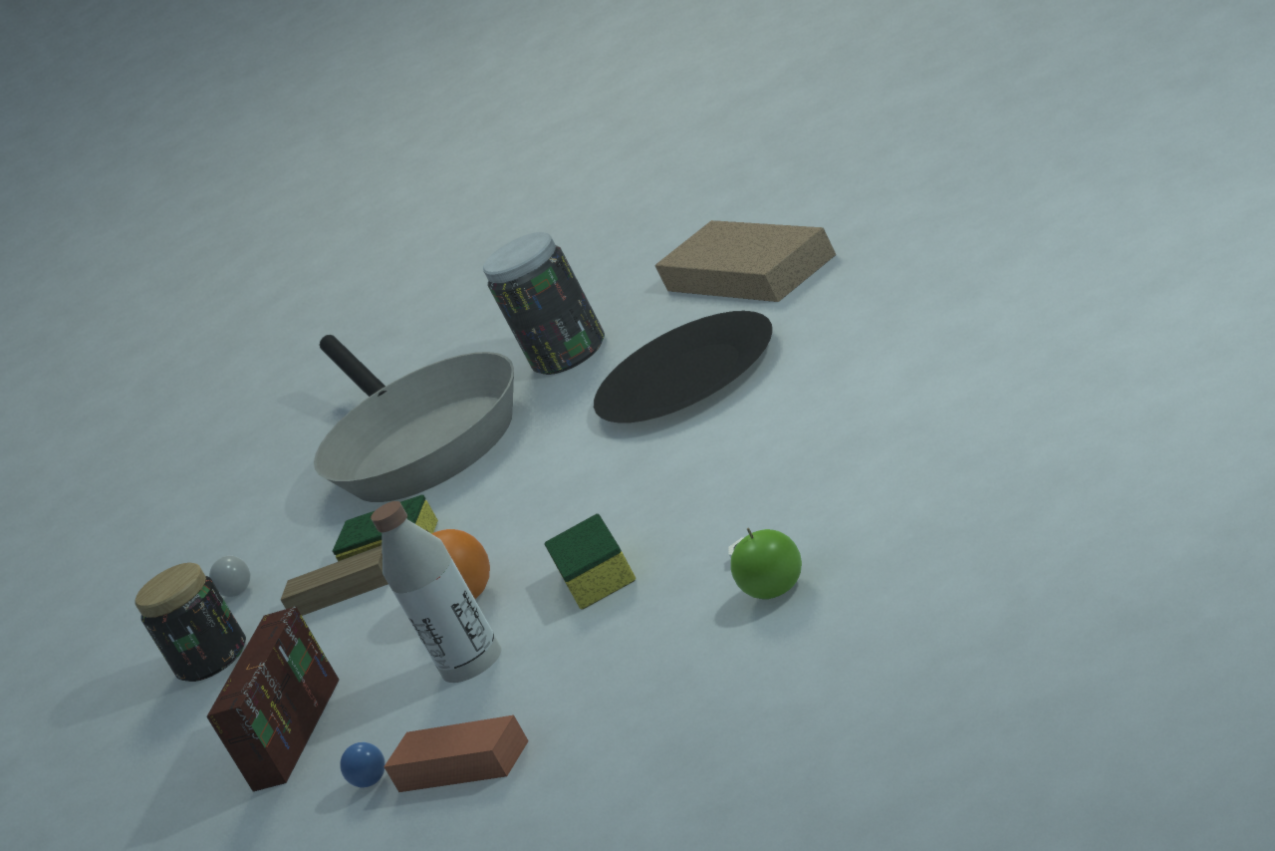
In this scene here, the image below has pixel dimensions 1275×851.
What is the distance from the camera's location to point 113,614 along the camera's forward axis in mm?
3255

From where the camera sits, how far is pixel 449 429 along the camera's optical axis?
3.265 m

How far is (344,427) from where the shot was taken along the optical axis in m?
3.310

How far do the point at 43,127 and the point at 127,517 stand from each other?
1921mm

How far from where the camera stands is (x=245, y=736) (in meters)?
2.721

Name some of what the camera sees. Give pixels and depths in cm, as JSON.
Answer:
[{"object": "block", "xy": [335, 582], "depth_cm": 301.2}, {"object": "ball", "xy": [363, 764], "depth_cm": 264.1}]

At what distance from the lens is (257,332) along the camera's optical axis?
3827 mm

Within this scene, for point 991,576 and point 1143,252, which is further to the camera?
point 1143,252

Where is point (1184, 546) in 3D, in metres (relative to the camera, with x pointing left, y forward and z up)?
(-0.435, 2.401, -0.096)

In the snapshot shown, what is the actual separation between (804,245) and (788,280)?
0.042 meters

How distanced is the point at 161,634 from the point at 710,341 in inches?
25.29

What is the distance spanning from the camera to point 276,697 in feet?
9.066

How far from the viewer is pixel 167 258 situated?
13.992 feet

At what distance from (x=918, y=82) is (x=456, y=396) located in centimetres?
68.1

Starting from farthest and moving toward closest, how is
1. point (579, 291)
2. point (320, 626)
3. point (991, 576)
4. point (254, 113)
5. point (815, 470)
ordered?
point (254, 113) > point (579, 291) > point (320, 626) > point (815, 470) > point (991, 576)

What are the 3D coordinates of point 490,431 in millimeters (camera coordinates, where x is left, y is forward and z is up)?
(154, 3168, -7)

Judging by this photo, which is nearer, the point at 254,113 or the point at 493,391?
the point at 493,391

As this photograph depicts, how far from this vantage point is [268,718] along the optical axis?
107.92 inches
